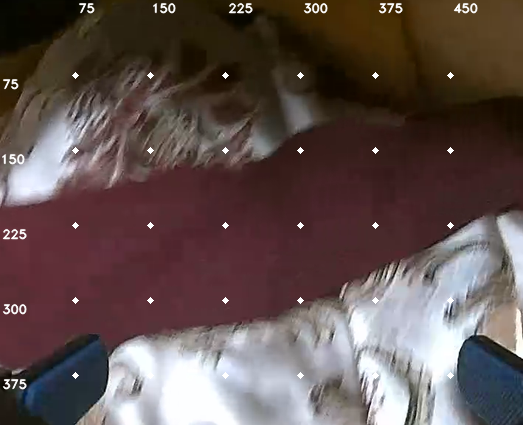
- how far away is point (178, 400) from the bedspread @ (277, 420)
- Roughly 5.3 centimetres.
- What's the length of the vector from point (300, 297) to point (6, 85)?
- Roughly 38.2 centimetres.
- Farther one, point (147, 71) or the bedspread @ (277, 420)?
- Point (147, 71).
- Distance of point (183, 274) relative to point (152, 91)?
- Roughly 13.4 centimetres.
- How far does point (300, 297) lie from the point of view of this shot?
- Roughly 25.2 centimetres.
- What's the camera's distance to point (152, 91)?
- Roughly 34.6 centimetres.
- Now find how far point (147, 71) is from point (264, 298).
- Roughly 18.4 centimetres.
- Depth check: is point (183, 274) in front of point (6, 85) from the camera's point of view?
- Yes.
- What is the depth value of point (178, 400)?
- Roughly 24.5 centimetres.
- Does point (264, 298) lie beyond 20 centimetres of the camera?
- Yes.
